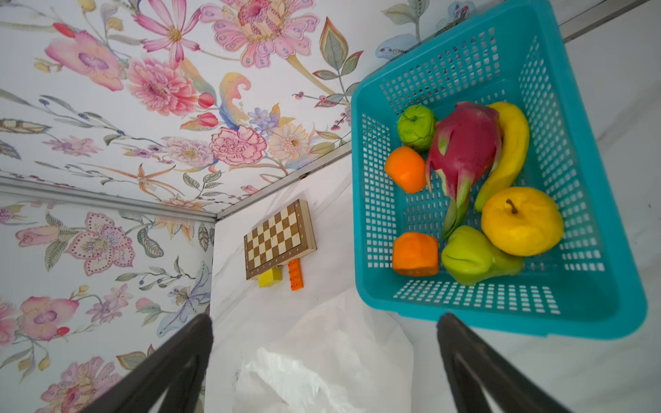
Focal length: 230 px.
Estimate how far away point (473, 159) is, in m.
0.304
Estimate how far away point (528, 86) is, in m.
0.305
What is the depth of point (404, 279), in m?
0.378
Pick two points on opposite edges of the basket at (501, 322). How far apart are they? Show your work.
Actual span: about 35.9 cm
Edges: (421, 46), (514, 333)
Apparent span = sqrt((514 - 421)^2 + (333 - 46)^2) = 302 px
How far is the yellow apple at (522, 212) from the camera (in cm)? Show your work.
Actual span: about 7.5 cm
Edges: (522, 187), (522, 256)
Apparent span = 256 - 187 = 69 px
Distance from the camera = focal length * actual span / apparent span = 230 * 7.5 / 69 = 25.0 cm
